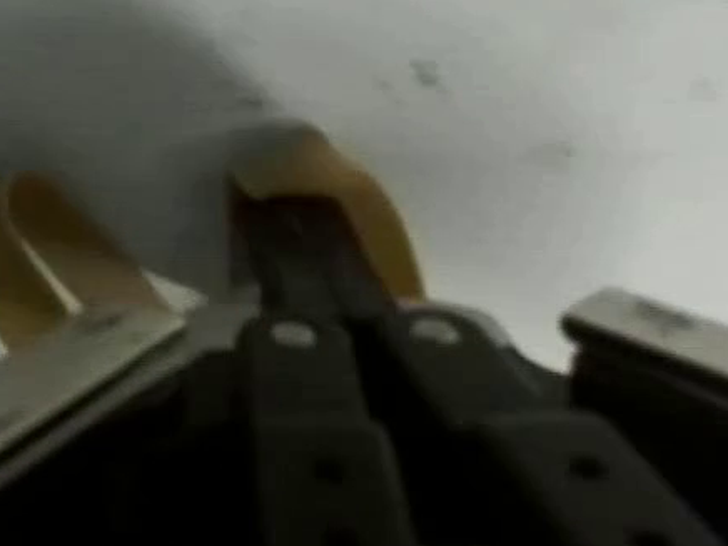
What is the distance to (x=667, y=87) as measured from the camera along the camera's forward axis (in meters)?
0.160

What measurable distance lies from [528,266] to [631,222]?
0.58 inches

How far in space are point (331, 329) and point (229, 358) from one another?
1.1cm

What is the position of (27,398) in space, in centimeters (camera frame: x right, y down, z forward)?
(-3.1, 1.2, 11.2)

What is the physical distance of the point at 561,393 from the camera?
13.4 centimetres

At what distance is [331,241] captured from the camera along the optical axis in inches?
6.18

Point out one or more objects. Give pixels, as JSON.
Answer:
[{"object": "tan rubber band", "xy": [338, 179]}]

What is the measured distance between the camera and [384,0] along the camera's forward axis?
152 millimetres

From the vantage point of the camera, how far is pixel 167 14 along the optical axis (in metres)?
0.154

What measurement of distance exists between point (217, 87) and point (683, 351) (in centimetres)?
6.5

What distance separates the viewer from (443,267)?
178mm

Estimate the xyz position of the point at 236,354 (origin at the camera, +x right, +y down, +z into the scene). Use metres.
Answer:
(-0.013, 0.009, 0.128)

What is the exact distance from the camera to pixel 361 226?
0.170 meters

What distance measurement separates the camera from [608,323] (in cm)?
13.7
